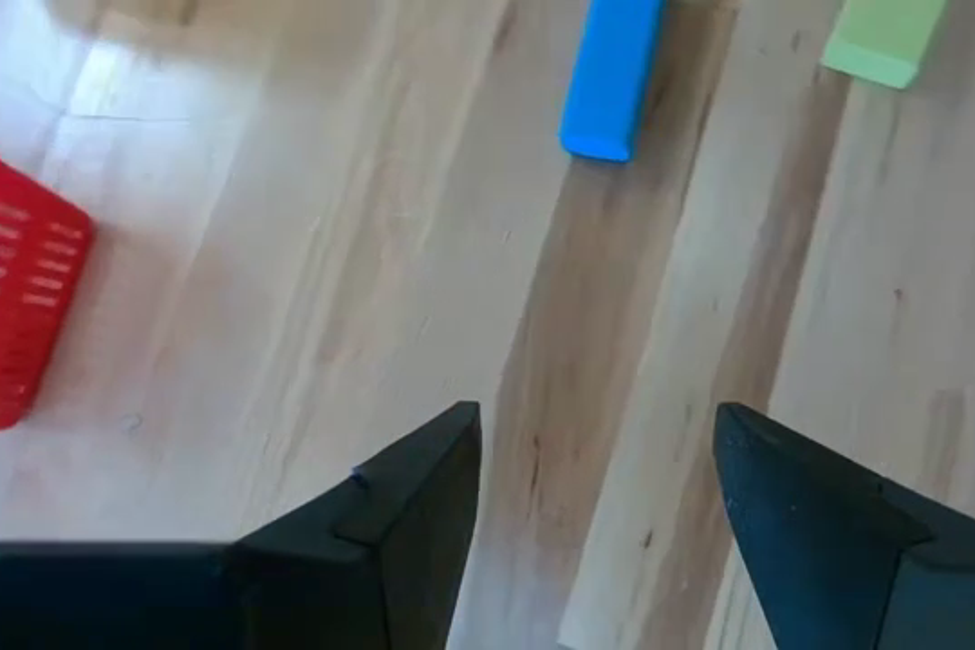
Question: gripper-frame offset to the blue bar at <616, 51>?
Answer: 0.011 metres to the right, 0.077 metres up and 0.127 metres forward

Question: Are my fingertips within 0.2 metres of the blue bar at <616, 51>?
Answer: yes

